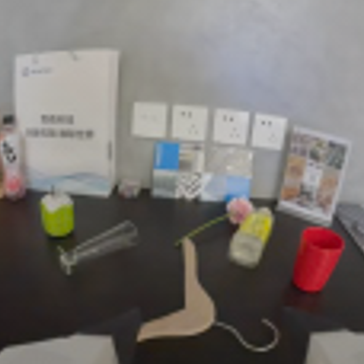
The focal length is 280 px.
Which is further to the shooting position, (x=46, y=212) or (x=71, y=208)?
(x=71, y=208)

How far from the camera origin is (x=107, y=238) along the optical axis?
510 mm

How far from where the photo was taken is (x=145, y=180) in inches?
29.44

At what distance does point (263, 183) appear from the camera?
28.75 inches

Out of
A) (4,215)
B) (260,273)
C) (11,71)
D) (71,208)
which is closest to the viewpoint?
(260,273)

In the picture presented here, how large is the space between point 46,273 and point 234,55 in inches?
24.11

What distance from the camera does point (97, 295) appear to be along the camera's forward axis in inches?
14.61

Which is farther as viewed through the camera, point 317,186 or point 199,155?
point 199,155

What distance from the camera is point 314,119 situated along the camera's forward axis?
0.659 meters

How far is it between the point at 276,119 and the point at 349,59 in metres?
0.276

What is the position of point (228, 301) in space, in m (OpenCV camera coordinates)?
(0.065, 0.175, 0.377)

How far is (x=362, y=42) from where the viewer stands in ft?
1.869

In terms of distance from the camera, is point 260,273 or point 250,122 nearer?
point 260,273

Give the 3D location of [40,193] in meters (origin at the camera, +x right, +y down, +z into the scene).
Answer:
(-0.376, 0.030, 0.670)

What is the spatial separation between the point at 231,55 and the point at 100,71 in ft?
1.019

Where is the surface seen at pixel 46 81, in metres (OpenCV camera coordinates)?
(-0.319, -0.231, 0.563)

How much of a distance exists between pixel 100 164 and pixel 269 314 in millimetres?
494

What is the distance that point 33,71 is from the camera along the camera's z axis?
0.553 meters

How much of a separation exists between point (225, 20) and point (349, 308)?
662 mm

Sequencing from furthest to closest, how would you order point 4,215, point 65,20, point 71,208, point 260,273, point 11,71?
1. point 11,71
2. point 65,20
3. point 4,215
4. point 71,208
5. point 260,273

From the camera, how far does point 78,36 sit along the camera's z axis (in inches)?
24.39

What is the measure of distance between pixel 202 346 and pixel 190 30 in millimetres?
646

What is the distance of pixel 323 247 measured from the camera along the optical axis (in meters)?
0.418
